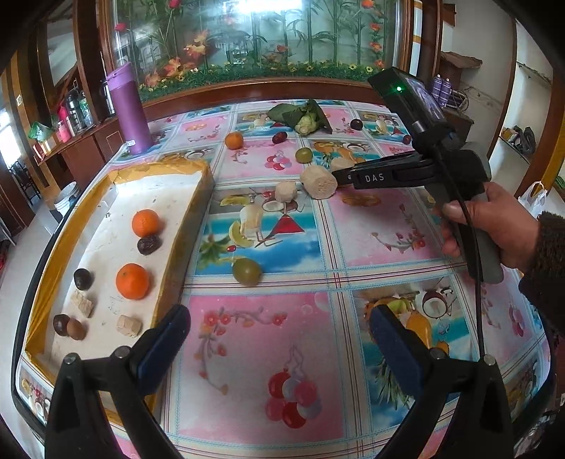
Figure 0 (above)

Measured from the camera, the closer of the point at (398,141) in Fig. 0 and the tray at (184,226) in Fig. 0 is the tray at (184,226) in Fig. 0.
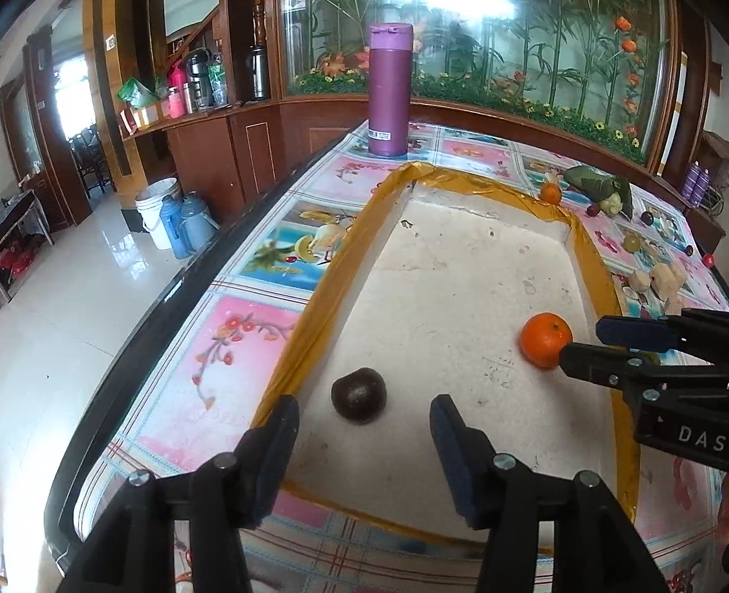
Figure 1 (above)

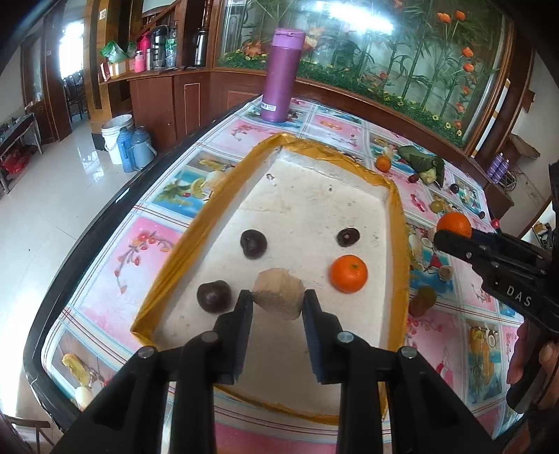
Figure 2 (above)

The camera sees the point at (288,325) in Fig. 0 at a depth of 164 millimeters.
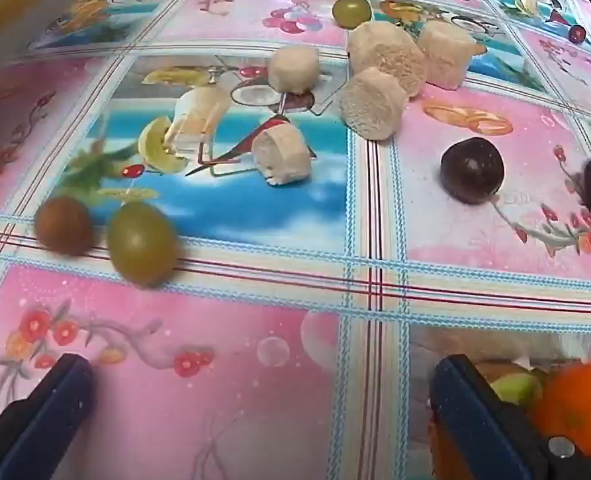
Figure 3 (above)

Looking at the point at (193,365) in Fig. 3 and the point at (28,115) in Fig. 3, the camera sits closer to the point at (193,365) in Fig. 3.
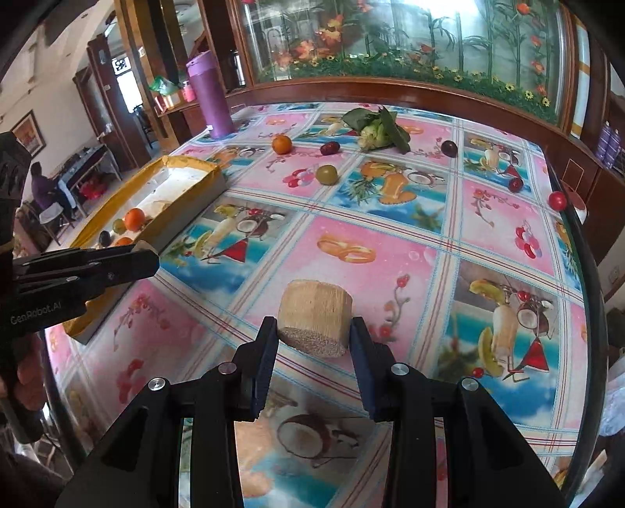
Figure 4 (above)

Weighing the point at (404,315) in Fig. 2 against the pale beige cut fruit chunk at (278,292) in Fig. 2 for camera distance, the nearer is the pale beige cut fruit chunk at (278,292) in Fig. 2.
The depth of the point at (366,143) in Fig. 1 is 469 millimeters.
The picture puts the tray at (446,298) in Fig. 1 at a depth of 212 millimeters.
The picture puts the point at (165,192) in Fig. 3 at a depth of 151 millimeters.
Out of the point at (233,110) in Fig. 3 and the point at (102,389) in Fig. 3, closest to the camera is the point at (102,389) in Fig. 3.
